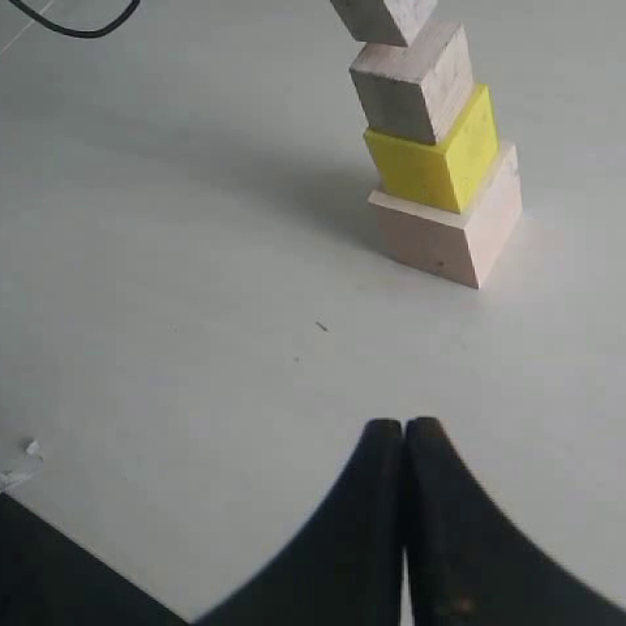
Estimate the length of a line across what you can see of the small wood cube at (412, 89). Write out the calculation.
Actual size: about 6.7 cm
Edges: (364, 108), (470, 68)
Size in the image = sqrt((470 - 364)^2 + (108 - 68)^2) = 113 px
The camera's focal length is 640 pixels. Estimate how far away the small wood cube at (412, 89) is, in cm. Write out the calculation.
Depth = focal length * actual size / size in the image = 640 * 6.7 / 113 = 37.9 cm
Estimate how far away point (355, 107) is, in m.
0.630
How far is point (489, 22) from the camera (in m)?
0.647
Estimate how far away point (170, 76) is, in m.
0.727
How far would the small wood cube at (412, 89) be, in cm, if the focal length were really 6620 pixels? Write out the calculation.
Depth = focal length * actual size / size in the image = 6620 * 6.7 / 113 = 392.5 cm
